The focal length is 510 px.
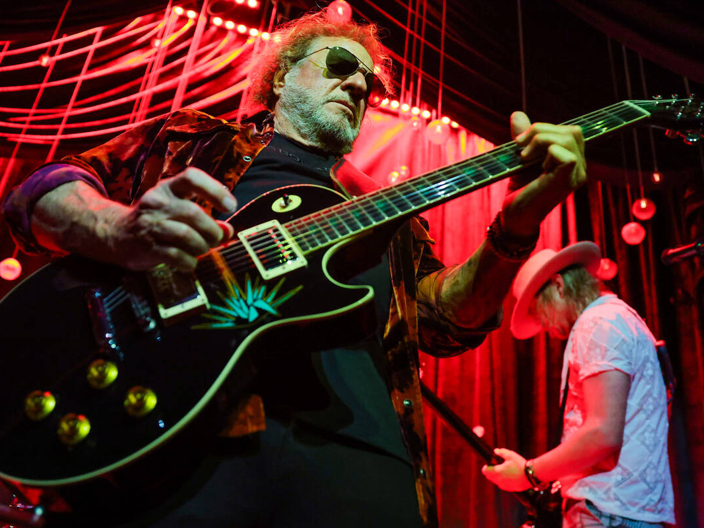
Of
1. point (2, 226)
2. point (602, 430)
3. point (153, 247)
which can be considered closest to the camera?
point (153, 247)

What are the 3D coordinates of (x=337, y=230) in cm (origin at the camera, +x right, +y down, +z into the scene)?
(-3, -8, 119)

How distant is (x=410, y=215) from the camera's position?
4.20ft

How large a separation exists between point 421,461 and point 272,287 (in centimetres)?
53

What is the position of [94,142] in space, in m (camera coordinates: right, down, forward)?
(-2.00, -0.95, 3.93)

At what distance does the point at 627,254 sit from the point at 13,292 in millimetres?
5814

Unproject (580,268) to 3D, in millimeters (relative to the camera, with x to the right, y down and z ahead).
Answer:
(1401, 31, 3166)

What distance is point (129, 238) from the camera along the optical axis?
96 cm

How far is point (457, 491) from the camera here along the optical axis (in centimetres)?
407

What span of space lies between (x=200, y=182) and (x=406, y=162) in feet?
13.8

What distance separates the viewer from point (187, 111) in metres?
1.65

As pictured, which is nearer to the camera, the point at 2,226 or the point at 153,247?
the point at 153,247

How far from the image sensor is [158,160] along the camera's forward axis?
1518 millimetres

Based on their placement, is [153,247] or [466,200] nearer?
[153,247]

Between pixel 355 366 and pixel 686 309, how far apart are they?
5.24m

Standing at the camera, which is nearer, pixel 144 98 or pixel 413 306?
pixel 413 306

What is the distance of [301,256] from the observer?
112cm

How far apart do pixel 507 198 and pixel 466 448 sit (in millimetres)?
3330

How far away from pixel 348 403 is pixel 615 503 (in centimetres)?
176

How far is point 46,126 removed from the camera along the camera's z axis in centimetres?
384

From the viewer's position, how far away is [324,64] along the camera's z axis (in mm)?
1960

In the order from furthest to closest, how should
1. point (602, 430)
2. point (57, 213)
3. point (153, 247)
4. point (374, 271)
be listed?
1. point (602, 430)
2. point (374, 271)
3. point (57, 213)
4. point (153, 247)

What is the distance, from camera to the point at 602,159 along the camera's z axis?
475 cm
